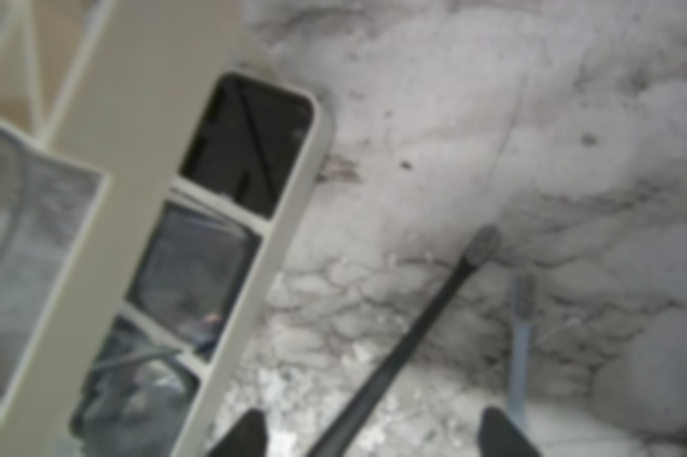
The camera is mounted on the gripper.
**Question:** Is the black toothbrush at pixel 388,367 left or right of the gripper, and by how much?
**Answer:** 0.007m to the right

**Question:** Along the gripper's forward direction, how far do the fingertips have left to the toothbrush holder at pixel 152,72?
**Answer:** roughly 0.045m

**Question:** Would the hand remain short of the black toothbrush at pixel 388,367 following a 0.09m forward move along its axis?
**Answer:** no

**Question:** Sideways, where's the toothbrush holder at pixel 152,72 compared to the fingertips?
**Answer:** 0.068m to the left

